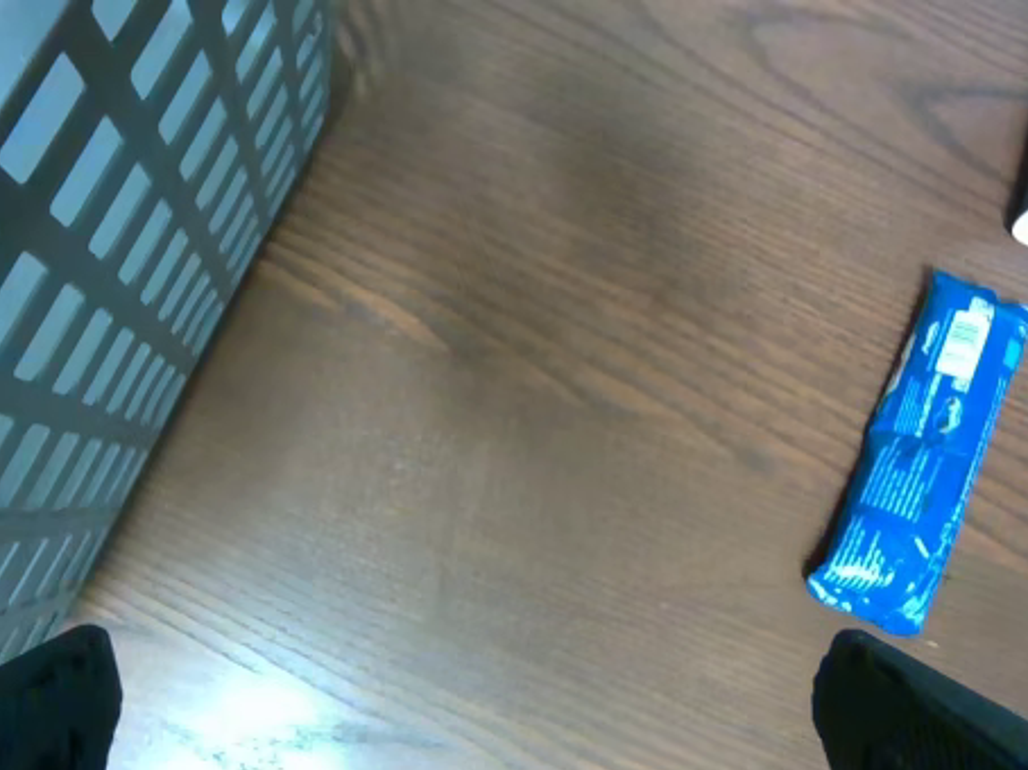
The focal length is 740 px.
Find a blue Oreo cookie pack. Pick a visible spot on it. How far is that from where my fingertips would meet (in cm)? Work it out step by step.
Where the fingertips would meet: pixel (454, 669), depth ≈ 9.5 cm
Blue Oreo cookie pack: pixel (927, 438), depth ≈ 37.1 cm
Ahead = object depth - fingertip depth = 37.1 - 9.5 = 27.6 cm
Right of the fingertips ≈ 23.7 cm
Down from the fingertips ≈ -1.9 cm
Straight-line distance = √(ahead² + right² + down²) = √(27.6² + 23.7² + (-1.9)²) = 36.4 cm
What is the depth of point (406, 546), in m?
0.368
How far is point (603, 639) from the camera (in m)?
0.368
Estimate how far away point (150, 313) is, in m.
0.244
